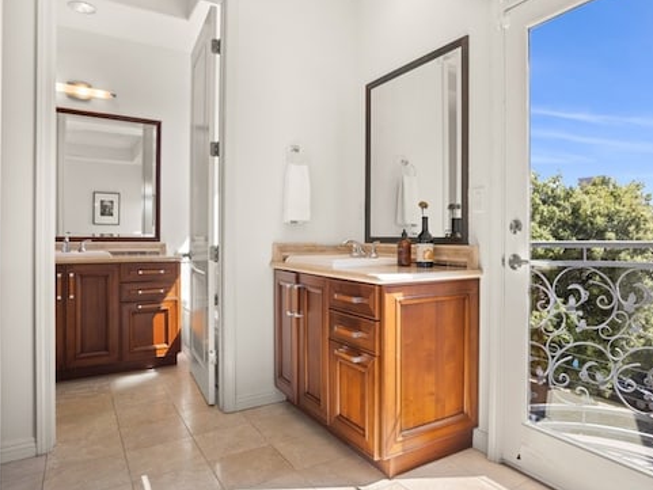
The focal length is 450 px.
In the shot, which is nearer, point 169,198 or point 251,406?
point 251,406

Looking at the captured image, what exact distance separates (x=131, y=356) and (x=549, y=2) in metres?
3.40

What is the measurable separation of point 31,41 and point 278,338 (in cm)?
191

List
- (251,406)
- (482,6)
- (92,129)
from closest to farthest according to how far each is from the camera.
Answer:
(482,6) < (251,406) < (92,129)

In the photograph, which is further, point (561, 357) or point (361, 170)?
point (361, 170)

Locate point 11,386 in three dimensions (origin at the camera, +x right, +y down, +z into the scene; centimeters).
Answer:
(-141, 64, 218)

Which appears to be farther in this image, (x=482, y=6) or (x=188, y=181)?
(x=188, y=181)

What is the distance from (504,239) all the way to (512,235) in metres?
0.04

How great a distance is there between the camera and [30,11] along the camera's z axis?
7.10 feet

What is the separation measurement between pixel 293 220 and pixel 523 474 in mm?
1782

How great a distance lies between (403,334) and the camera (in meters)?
1.83

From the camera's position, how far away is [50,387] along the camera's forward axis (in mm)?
2252

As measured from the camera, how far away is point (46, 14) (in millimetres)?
2194

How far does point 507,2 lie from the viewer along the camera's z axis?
1895 mm

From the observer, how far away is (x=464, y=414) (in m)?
2.03

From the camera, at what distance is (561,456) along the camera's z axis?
170cm

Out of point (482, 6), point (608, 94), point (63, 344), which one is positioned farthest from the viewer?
point (63, 344)

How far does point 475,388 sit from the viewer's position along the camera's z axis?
2044 mm

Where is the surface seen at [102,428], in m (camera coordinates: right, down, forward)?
(-1.15, 0.95, 2.46)

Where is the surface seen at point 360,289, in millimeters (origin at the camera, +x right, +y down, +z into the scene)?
(149, 191, 1903)

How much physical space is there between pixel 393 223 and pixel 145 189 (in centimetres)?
243

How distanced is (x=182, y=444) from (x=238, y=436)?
258mm

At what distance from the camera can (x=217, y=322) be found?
8.85 feet
